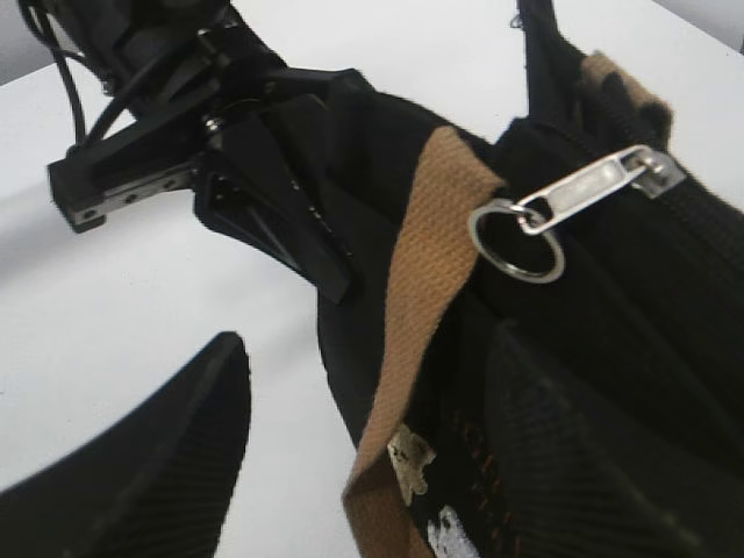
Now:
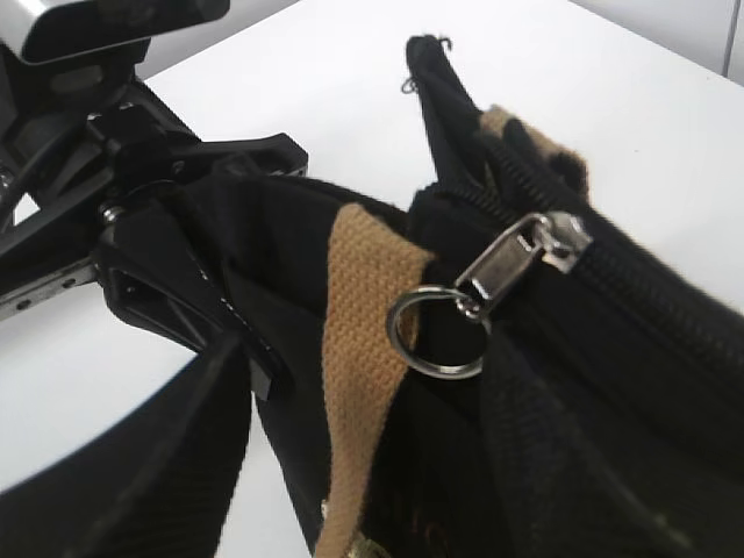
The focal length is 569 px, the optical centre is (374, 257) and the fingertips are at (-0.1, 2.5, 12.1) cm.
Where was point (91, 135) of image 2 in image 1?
[202, 48]
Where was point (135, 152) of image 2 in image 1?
[240, 68]
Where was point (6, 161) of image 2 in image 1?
[114, 68]
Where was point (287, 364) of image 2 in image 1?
[363, 269]
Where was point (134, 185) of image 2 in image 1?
[231, 100]
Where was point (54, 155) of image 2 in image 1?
[166, 64]
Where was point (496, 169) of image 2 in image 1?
[592, 108]
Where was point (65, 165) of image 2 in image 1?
[173, 75]
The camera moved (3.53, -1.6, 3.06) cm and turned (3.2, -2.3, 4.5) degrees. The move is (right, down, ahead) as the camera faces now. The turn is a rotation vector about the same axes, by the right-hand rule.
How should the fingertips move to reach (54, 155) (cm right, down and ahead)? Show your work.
Same point in image 1: (166, 64)
Lens distortion: small
Without the rotation = (166, 64) rotated by (-3.2, 2.3, -4.5) degrees = (182, 117)
Shift in x = 182 − 54 = 128 px
Pixels from centre = 182 − 374 = -192 px
Depth = (focal length × move right − pixels from centre × move ahead) ÷ shift = (569 × 3.53 − (-192) × 3.06) ÷ 128 = (2008.57 − (-587.52)) ÷ 128 = 2596.09 ÷ 128 = 20.3 cm
Right of the camera = (x − centre x) × depth ÷ focal length = (54 − 374) × 20.3 ÷ 569 = -11.4 cm
Down from the camera = (y − centre y) × depth ÷ focal length = (155 − 257) × 20.3 ÷ 569 = -3.6 cm
Offset = (right, down, depth) − fingertips = (-11.4, -3.6, 20.3) − (-0.1, 2.5, 12.1) = (-11.3, -6.1, 8.2) cm
Between the fingers? no
